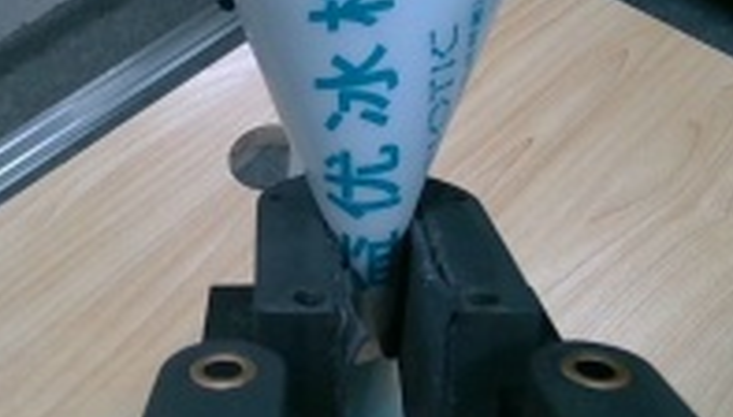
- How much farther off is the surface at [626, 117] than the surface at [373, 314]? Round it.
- Behind the surface at [373, 314], at a greater camera distance, sits the surface at [626, 117], by 15 in.
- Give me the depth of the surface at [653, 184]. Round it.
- Seen from the camera, the surface at [653, 184] lies at a depth of 18 in.
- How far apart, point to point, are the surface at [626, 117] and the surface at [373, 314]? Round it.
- As the crow flies, the surface at [626, 117] to the surface at [373, 314] is 17 in.
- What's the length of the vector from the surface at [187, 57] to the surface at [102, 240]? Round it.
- From the surface at [187, 57] to the surface at [102, 240] it is 39 in.
